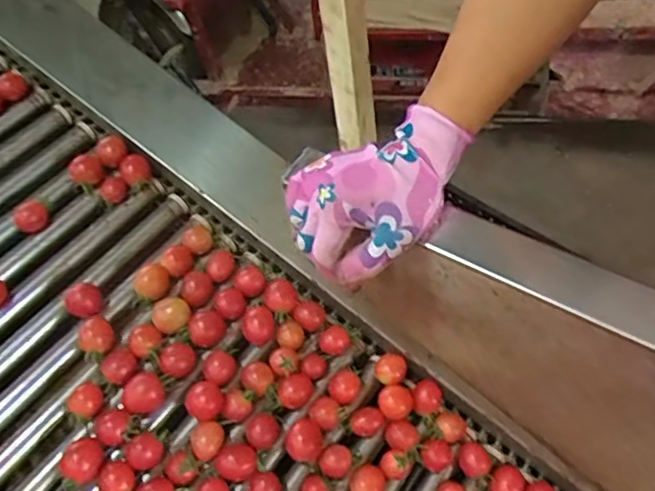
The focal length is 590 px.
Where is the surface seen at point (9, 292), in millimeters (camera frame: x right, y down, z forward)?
(-280, 41, 512)

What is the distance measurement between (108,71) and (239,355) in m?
0.326

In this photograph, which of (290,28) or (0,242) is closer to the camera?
(0,242)

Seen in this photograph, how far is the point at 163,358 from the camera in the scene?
0.494m

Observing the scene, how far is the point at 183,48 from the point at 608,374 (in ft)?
4.575

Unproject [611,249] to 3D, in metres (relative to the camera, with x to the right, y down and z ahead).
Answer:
(0.625, 0.008, 1.307)

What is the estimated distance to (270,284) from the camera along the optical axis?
21.18 inches

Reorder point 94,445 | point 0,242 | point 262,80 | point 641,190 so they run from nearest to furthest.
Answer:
point 94,445 < point 0,242 < point 641,190 < point 262,80

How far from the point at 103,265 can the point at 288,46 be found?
1293mm

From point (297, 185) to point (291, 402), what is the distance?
189 mm

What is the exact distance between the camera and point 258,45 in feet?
5.478

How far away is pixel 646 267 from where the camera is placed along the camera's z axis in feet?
4.118

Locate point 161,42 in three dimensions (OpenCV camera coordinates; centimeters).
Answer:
(-53.8, -65.9, 189.4)

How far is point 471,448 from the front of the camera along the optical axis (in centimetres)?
51.3

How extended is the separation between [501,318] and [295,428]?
0.637 ft

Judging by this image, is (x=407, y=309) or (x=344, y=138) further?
(x=344, y=138)

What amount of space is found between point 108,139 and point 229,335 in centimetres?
22.9

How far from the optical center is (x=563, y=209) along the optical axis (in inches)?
56.10

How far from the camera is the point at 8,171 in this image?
1.867 feet

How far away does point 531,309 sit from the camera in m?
0.385

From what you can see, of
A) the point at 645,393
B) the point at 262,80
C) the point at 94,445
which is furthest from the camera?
the point at 262,80

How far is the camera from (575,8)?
1.211 feet
